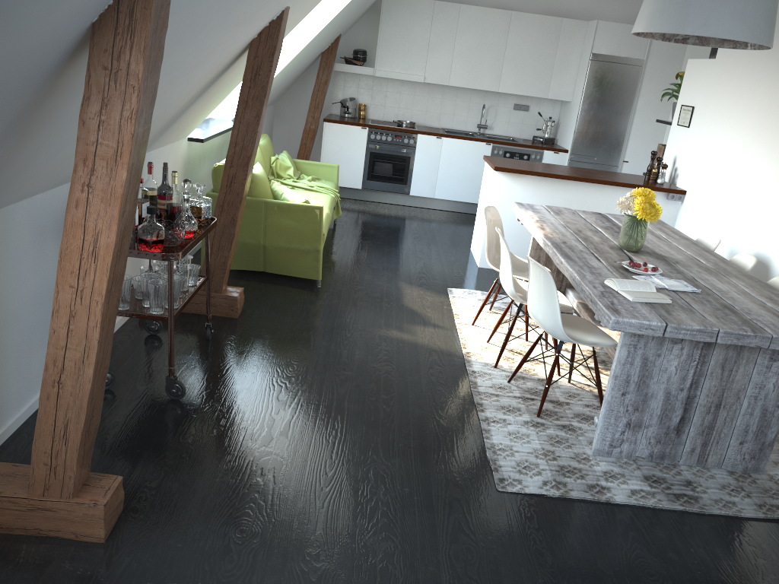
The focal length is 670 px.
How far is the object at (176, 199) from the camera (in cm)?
335.9
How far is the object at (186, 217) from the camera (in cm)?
328.5
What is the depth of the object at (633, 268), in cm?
350.8
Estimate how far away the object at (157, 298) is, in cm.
316.0
